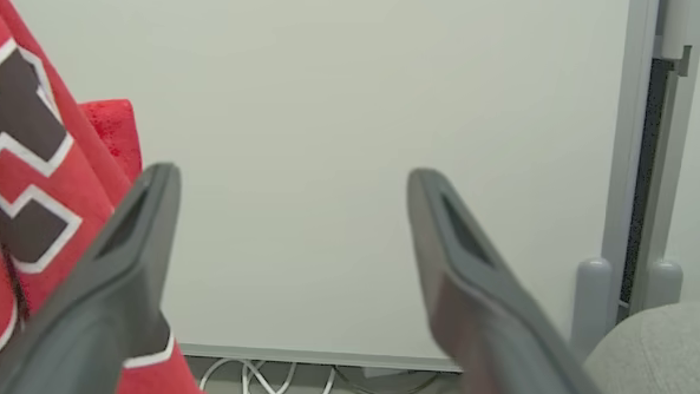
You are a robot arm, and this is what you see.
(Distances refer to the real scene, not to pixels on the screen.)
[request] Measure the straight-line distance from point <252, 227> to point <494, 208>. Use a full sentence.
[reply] The direct distance between point <252, 227> and point <494, 208> works out to 31.3cm.
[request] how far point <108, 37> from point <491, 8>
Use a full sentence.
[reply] Point <108, 37> and point <491, 8> sit about 46.1cm from each other.
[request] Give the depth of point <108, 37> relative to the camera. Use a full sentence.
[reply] Point <108, 37> is at a depth of 68.7cm.
